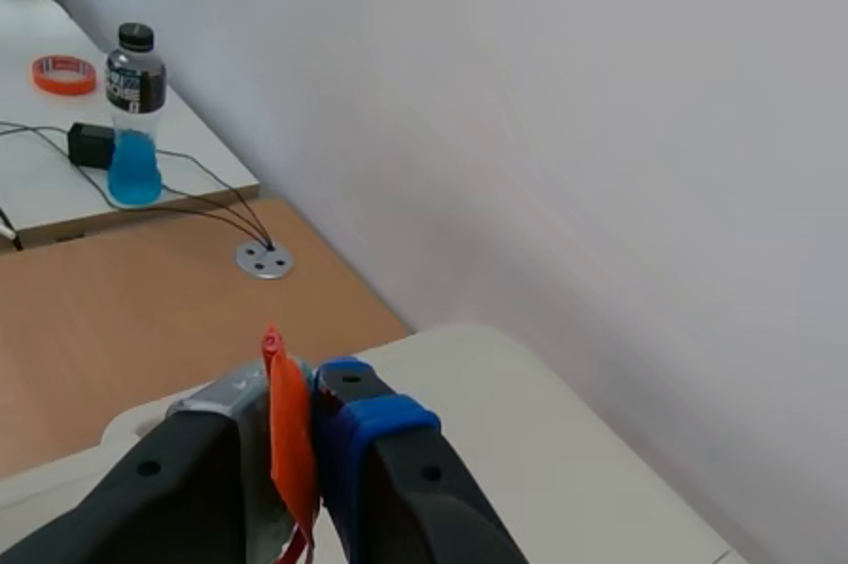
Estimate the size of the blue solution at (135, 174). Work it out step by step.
Actual size ≈ 9.3 cm
Opposite edges: (135, 131), (135, 205)
Size in the image = 205 − 131 = 74 px
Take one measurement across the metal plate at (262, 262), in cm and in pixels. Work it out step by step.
Actual size ≈ 7.3 cm
Opposite edges: (235, 258), (291, 263)
Size in the image = √((291 − 235)² + (263 − 258)²) = 56 px
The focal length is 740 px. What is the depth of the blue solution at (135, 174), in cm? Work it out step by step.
Depth = focal length × actual size ÷ size in the image = 740 × 9.3 ÷ 74 = 93.0 cm
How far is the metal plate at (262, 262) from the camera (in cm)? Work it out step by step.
Depth = focal length × actual size ÷ size in the image = 740 × 7.3 ÷ 56 = 96.5 cm
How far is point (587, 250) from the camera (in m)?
0.71
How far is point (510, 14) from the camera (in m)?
0.69
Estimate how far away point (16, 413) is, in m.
0.73
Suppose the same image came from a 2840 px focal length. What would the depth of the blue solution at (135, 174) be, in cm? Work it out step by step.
Depth = focal length × actual size ÷ size in the image = 2840 × 9.3 ÷ 74 = 356.9 cm
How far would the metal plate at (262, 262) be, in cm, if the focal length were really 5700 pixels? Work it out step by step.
Depth = focal length × actual size ÷ size in the image = 5700 × 7.3 ÷ 56 = 743.0 cm
